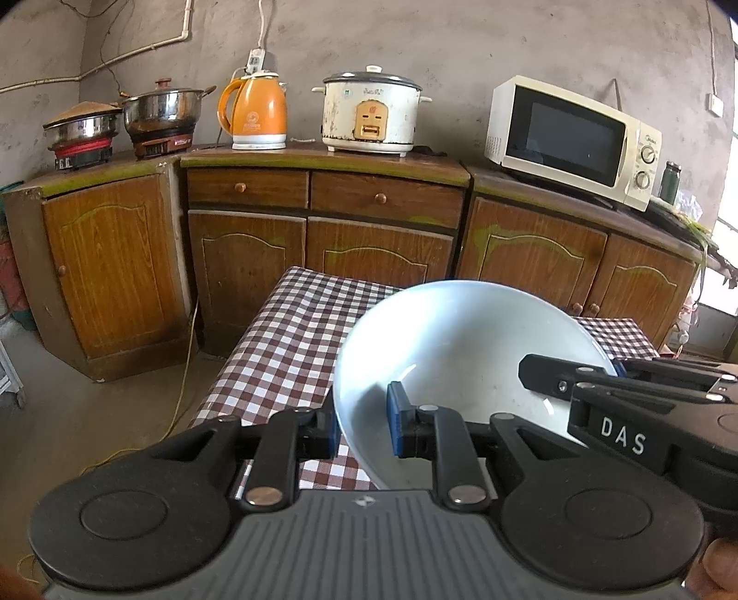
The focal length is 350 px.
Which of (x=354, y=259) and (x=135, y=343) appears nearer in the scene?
(x=354, y=259)

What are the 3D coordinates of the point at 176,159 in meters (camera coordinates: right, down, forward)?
(-0.537, -0.435, 0.790)

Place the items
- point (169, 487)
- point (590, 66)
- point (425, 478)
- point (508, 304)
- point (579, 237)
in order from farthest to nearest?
point (590, 66) > point (579, 237) > point (508, 304) > point (425, 478) > point (169, 487)

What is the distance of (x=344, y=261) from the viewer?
0.877m

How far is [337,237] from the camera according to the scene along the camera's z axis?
2.780 feet

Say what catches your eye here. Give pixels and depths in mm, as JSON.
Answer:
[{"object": "checkered table", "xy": [285, 341], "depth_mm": 541}, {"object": "orange kettle", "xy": [256, 112], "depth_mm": 805}, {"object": "white bowl", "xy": [461, 351], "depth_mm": 181}, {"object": "rice cooker", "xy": [371, 114], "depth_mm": 767}, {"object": "microwave", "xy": [571, 139], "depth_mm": 669}]

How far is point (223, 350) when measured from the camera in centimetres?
110.7

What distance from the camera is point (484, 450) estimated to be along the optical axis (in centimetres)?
8.9

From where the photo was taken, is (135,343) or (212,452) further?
(135,343)

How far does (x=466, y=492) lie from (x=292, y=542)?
1.39 inches

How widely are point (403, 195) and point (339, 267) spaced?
249mm

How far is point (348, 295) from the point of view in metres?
0.701

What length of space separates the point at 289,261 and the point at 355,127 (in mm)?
396

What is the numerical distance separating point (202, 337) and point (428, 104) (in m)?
1.146

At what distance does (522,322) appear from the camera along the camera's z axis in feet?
0.552

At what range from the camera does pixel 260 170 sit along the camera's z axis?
78.3 cm

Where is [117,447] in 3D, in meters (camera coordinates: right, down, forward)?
(-0.725, 0.388, 0.746)

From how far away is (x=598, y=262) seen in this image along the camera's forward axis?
28.98 inches
